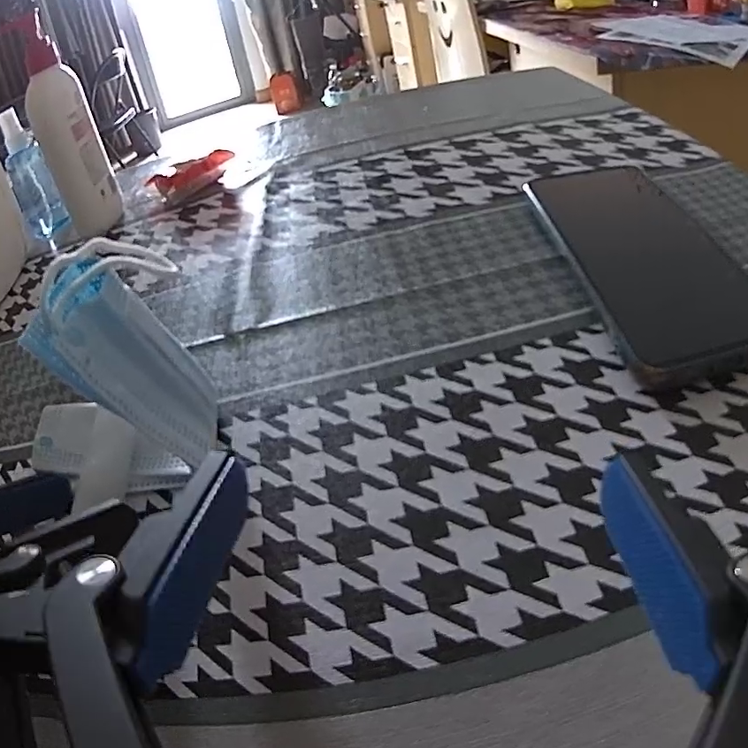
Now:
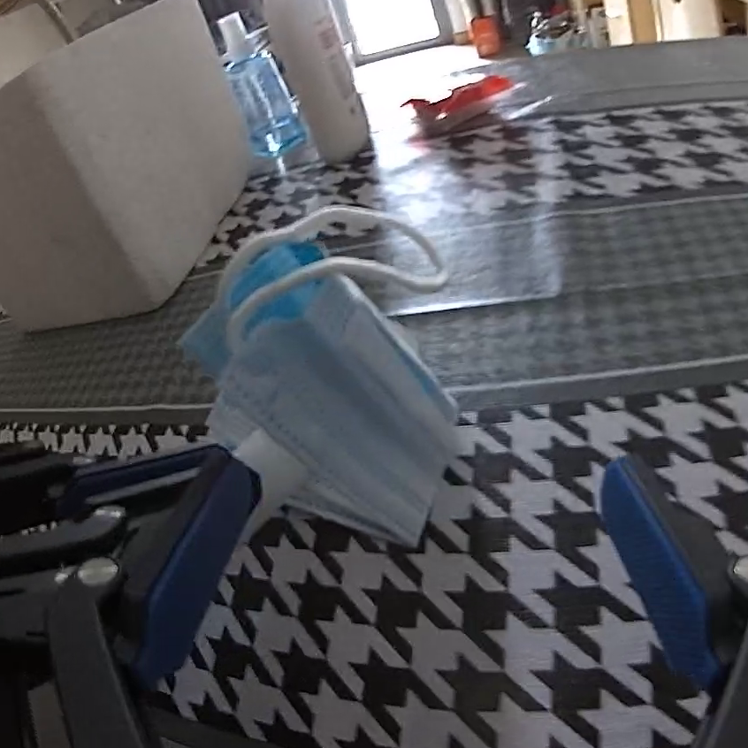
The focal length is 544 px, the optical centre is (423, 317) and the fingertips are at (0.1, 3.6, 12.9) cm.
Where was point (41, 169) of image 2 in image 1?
out of view
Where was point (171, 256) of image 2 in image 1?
out of view
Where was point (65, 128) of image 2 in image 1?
out of view
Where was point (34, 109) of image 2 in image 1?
out of view
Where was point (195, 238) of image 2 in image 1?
out of view
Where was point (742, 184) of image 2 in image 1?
[412, 218]
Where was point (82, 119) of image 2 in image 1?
out of view
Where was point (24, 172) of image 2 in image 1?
out of view
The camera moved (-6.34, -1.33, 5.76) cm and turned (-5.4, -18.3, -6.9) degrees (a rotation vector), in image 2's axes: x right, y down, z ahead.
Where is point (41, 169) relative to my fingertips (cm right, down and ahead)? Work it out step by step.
Match in image 1: out of view, so can't triangulate
Depth ≈ 22.7 cm
Right of the camera ≈ -20.2 cm
Down from the camera ≈ -7.8 cm
From the fingertips = (right, down, depth) - fingertips = (-20.2, -7.8, 22.7) - (0.1, 3.6, 12.9) = (-20.3, -11.4, 9.8) cm
Between the fingers? no
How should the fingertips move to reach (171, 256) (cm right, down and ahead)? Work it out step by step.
Match in image 1: out of view, so can't triangulate
Depth ≈ 29.9 cm
Right of the camera ≈ -15.1 cm
Down from the camera ≈ -3.6 cm
From the fingertips = (right, down, depth) - fingertips = (-15.1, -3.6, 29.9) - (0.1, 3.6, 12.9) = (-15.2, -7.2, 17.0) cm
Between the fingers? no
